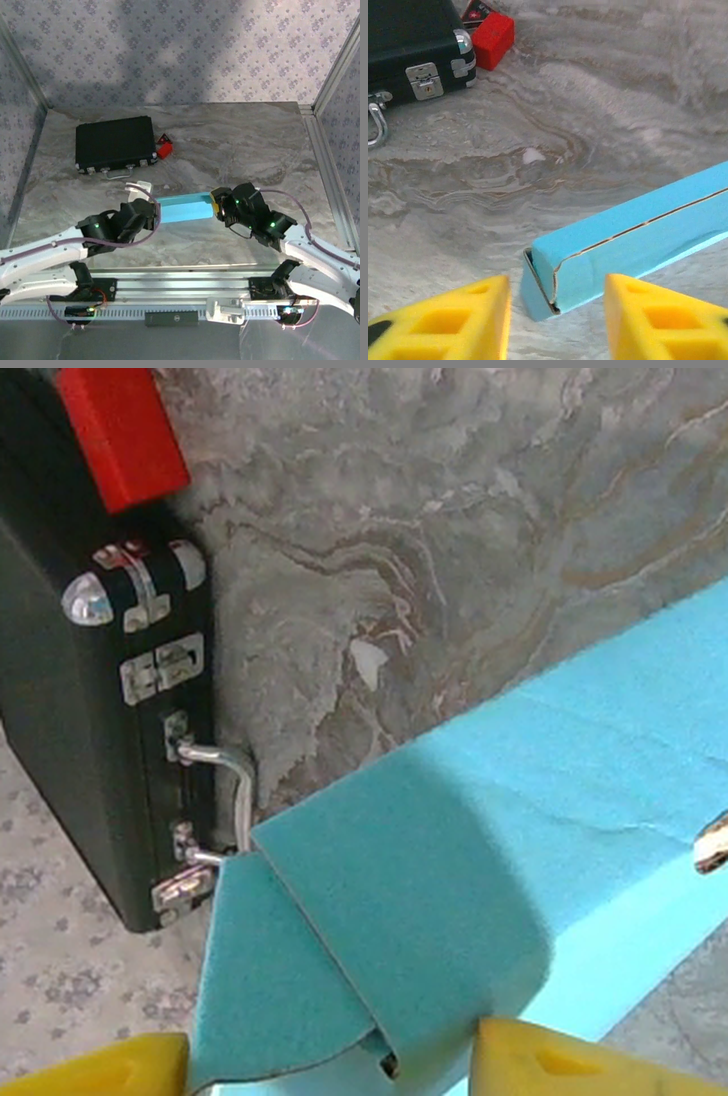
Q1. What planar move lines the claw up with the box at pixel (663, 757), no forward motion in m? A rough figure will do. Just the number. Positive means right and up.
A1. 0.04, 0.02

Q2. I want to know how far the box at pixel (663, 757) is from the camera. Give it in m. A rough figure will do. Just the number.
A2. 0.12

